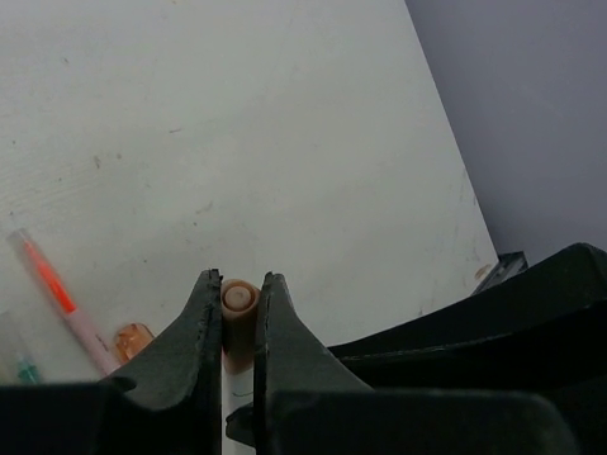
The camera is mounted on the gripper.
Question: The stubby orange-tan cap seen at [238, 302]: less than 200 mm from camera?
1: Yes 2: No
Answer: 1

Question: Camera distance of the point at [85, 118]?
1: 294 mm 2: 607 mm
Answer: 1

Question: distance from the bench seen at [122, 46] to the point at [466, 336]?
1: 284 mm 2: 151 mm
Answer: 1

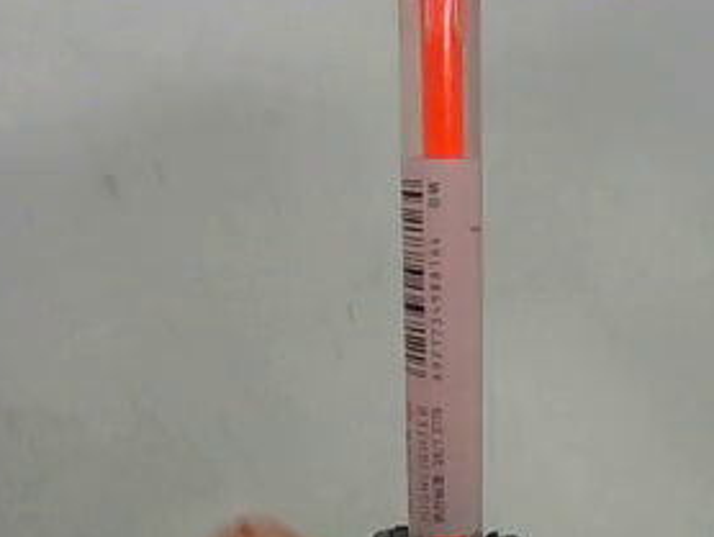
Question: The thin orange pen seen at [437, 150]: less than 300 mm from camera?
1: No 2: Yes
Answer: 2

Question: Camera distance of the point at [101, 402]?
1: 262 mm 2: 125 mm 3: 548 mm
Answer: 1

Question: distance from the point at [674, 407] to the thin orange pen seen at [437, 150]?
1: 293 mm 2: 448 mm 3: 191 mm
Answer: 1

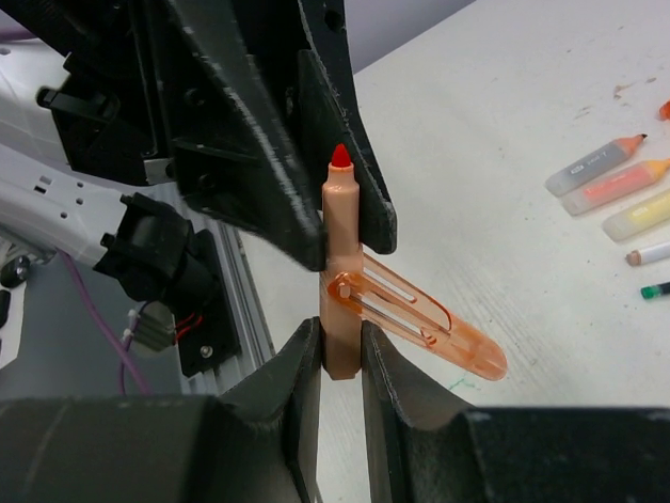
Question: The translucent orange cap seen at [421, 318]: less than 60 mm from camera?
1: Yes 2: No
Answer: 2

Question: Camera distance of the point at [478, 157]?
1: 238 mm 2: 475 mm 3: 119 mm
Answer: 2

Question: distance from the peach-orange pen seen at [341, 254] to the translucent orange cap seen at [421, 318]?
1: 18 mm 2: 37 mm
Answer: 2

